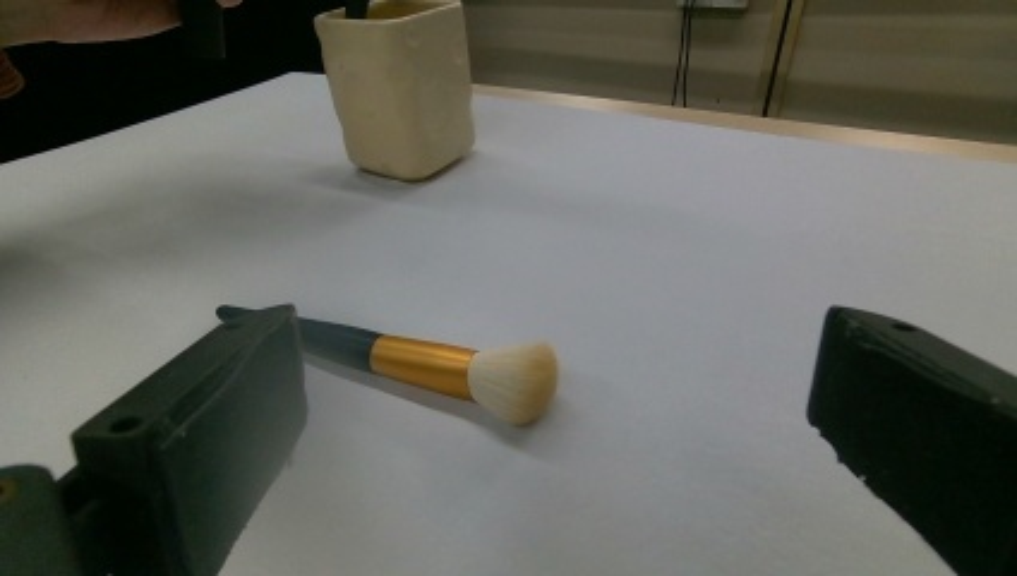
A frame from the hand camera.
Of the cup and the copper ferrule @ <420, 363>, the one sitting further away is the cup.
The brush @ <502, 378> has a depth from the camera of 18 cm.
